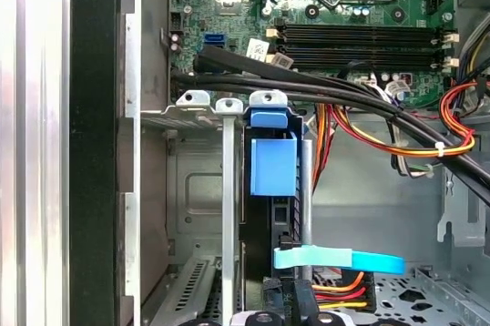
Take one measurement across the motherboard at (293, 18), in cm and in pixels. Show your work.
Real span: about 24.2 cm
Edge pixels: (170, 18), (454, 18)
Apparent span = 454 - 170 = 284 px
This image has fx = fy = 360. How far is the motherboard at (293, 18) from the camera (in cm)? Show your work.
Distance from the camera = focal length * real span / apparent span = 360 * 24.2 / 284 = 30.7 cm
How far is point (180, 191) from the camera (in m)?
0.314
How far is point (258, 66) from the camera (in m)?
0.235
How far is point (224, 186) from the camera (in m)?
0.168
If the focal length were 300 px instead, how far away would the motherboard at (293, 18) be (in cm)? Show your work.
Distance from the camera = focal length * real span / apparent span = 300 * 24.2 / 284 = 25.6 cm
